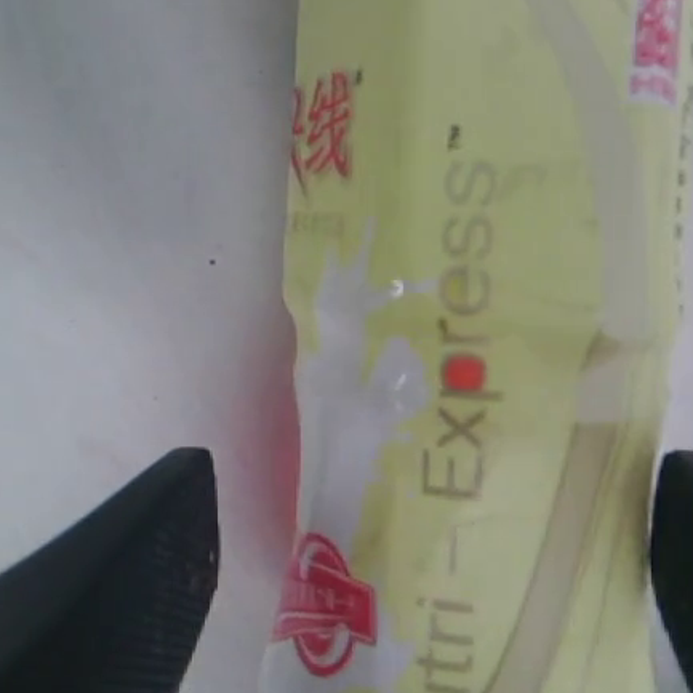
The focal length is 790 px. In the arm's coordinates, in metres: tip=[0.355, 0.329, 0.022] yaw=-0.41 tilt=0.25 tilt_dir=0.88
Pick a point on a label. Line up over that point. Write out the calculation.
Label: pixel (476, 336)
Spot straight below the gripper: (429, 497)
Offset right in the image ~ 0.003 m
Offset up in the image ~ 0.028 m
Image right, in the arm's axes = (cos(yaw), sin(yaw)) = (cos(-0.41), sin(-0.41)) = (0.917, -0.399)
Image up, in the arm's axes = (-sin(yaw), cos(yaw)) = (0.399, 0.917)
Move = offset right * image right + offset up * image up = 0.003 * (0.917, -0.399) + 0.028 * (0.399, 0.917) = (0.014, 0.024) m
New position = tip + move = (0.355, 0.329) + (0.014, 0.024) = (0.369, 0.353) m
Length of the move = sqrt(0.014**2 + 0.024**2) = 0.028 m
Already lined up (within 0.02 m)? 0.028 >= 0.02, so no
